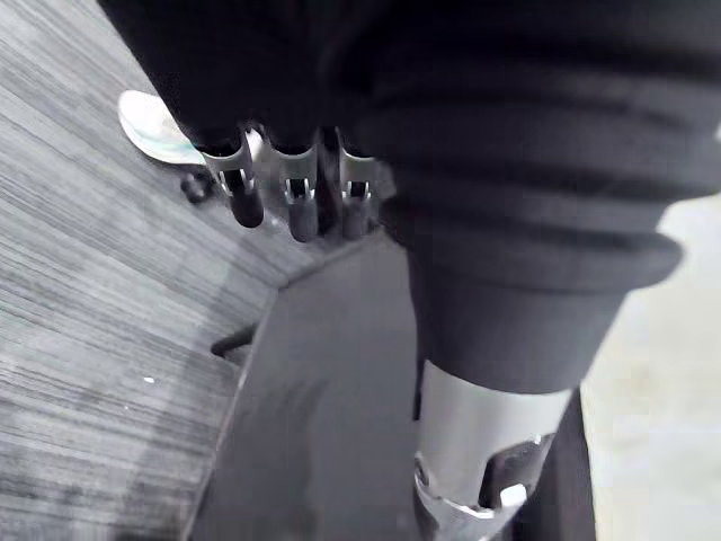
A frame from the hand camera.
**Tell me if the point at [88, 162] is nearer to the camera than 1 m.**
Yes.

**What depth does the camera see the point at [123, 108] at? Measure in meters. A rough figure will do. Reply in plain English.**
In this image, the depth of the point at [123, 108] is roughly 0.66 m.

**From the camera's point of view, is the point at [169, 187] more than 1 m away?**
No.

